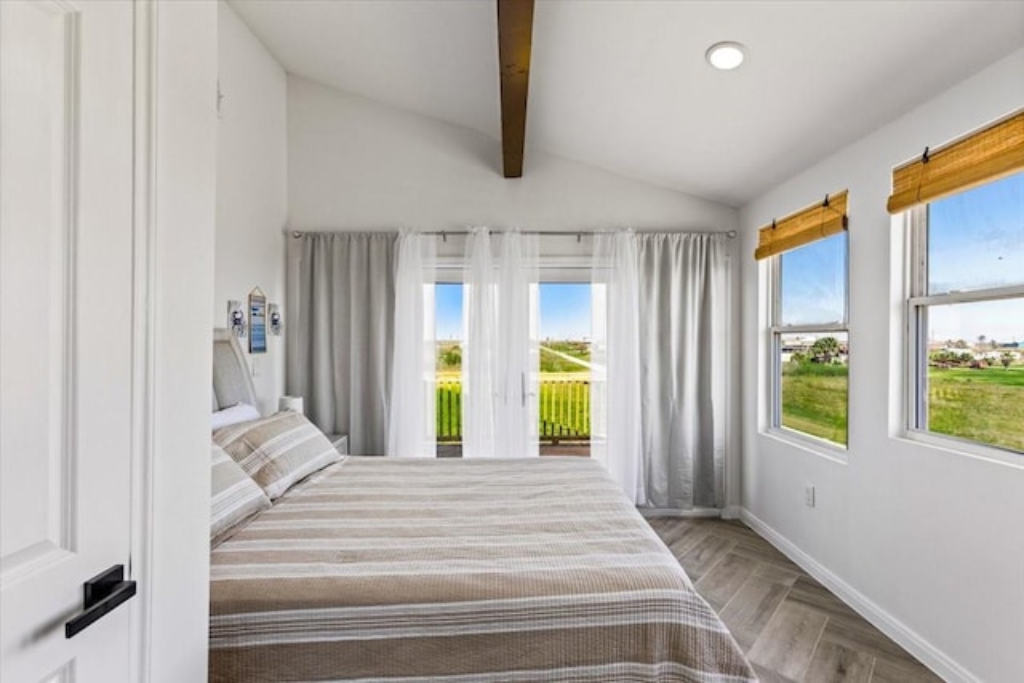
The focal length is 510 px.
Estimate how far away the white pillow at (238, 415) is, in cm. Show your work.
Edges: (210, 423), (257, 409)
True span: about 25.6 cm
Span in pixels = sqrt((257 - 210)^2 + (423 - 409)^2) = 49 px
Distance from the camera = focal length * true span / span in pixels = 510 * 25.6 / 49 = 266.4 cm
